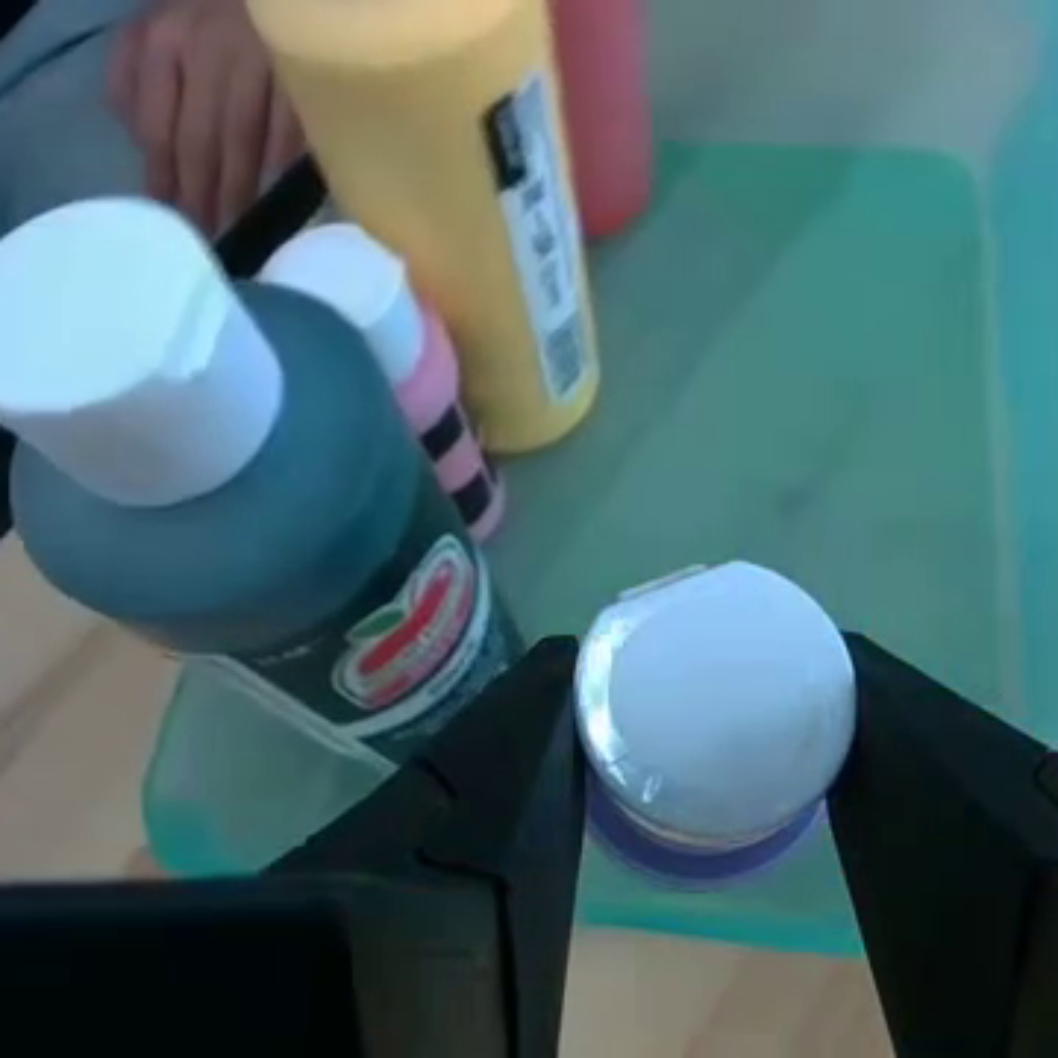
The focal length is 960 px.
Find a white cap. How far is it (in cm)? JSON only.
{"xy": [718, 706], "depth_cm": 9.0}
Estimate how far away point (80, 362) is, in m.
0.094
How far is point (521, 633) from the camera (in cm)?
25.1
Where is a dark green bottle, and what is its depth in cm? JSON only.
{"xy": [254, 504], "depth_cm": 11.2}
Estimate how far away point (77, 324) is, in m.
0.095
